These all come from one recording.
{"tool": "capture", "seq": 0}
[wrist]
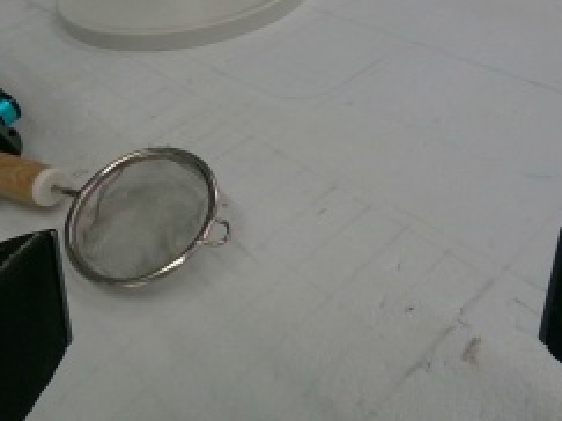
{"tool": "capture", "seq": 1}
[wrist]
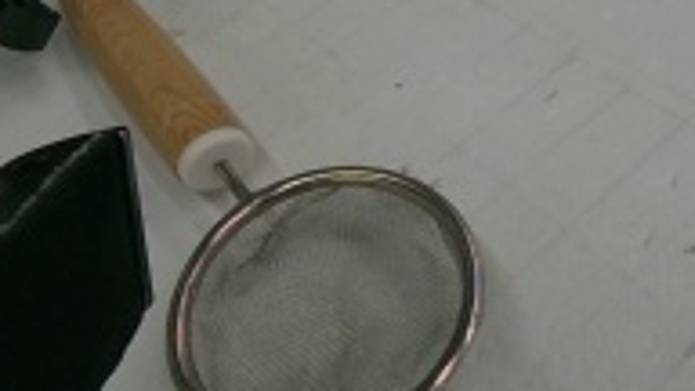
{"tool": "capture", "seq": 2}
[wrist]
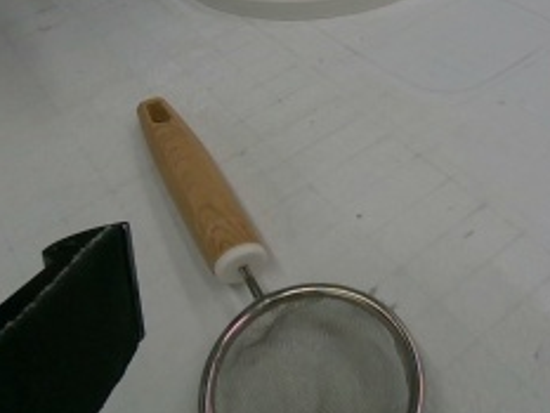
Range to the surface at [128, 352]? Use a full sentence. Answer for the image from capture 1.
Measured from the camera, the surface at [128, 352] is 19.0 cm away.
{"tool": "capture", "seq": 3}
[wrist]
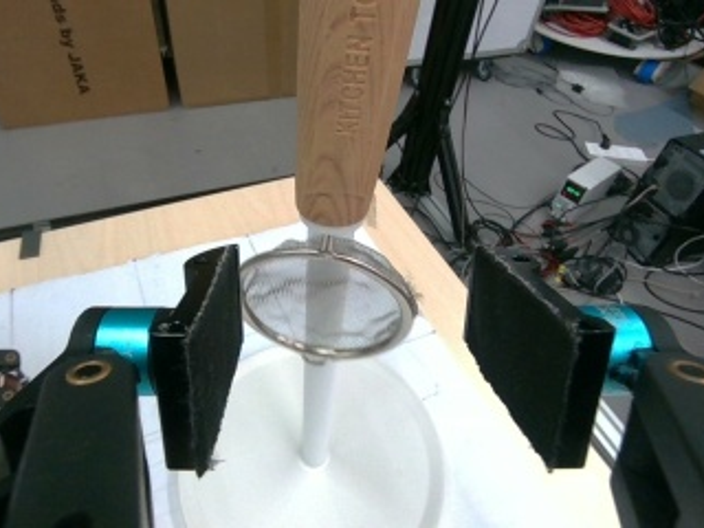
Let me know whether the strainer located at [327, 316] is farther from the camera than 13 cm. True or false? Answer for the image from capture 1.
true
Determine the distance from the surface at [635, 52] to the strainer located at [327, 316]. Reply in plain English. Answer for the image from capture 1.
Straight-line distance, the surface at [635, 52] to the strainer located at [327, 316]: 11.5 cm.
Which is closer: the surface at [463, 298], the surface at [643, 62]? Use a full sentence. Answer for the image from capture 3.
Between the surface at [463, 298] and the surface at [643, 62], the one more in the foreground is the surface at [463, 298].
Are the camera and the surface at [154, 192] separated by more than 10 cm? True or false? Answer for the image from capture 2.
true
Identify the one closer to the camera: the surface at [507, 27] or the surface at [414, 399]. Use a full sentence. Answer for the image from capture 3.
Between the surface at [507, 27] and the surface at [414, 399], the one that comes first in depth is the surface at [414, 399].
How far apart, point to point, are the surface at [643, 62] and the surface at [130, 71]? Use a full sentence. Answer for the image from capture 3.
The straight-line distance between the surface at [643, 62] and the surface at [130, 71] is 237.0 cm.
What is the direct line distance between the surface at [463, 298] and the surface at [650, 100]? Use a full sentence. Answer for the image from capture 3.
Taking depth into account, the surface at [463, 298] and the surface at [650, 100] are 232.1 cm apart.
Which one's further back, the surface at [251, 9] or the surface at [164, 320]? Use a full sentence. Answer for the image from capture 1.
As for the surface at [251, 9] and the surface at [164, 320], the farther away is the surface at [251, 9].
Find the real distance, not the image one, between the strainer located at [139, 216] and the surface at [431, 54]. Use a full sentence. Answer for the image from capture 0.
A string stretched from the strainer located at [139, 216] to the surface at [431, 54] would measure 19.8 cm.
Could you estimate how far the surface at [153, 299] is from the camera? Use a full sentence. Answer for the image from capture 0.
Relative to the camera, the surface at [153, 299] sits at a depth of 19.6 cm.
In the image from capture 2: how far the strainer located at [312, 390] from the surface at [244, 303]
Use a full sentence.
The distance of the strainer located at [312, 390] from the surface at [244, 303] is about 4.3 cm.
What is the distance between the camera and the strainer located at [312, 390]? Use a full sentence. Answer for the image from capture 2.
Relative to the camera, the strainer located at [312, 390] sits at a depth of 16.7 cm.
